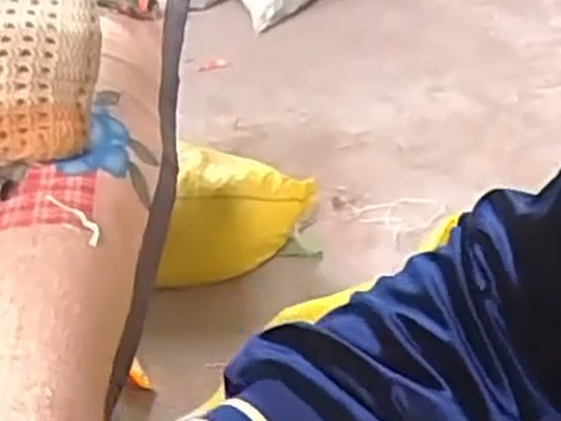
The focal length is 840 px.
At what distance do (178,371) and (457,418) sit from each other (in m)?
0.905

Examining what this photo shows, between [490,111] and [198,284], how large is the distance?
0.761m

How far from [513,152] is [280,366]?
1399 mm

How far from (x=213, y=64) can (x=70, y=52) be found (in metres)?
1.448

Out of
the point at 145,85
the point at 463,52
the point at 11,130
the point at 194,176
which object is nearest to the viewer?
the point at 11,130

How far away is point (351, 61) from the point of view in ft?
6.644

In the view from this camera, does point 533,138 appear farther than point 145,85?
Yes

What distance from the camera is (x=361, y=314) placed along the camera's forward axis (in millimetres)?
329

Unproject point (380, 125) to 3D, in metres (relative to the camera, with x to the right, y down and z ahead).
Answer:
(0.204, -0.174, 1.726)

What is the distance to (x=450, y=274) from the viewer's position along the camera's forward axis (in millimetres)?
341

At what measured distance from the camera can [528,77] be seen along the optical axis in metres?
1.827

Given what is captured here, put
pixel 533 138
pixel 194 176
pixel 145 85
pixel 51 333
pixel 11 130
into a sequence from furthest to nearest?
pixel 533 138
pixel 194 176
pixel 145 85
pixel 11 130
pixel 51 333

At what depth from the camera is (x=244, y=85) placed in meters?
1.957

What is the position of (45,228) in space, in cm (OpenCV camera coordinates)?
(-15.5, 1.2, 55.0)

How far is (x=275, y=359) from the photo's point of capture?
0.302m

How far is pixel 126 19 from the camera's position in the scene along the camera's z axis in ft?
2.930

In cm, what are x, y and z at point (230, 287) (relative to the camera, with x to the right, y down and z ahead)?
(-7.9, 12.0, 131.4)

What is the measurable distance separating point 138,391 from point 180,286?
0.258 metres

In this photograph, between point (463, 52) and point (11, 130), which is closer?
point (11, 130)

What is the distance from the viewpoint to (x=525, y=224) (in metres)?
0.316

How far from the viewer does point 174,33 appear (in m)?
0.945

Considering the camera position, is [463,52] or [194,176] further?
[463,52]

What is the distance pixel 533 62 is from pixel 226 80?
0.691 m
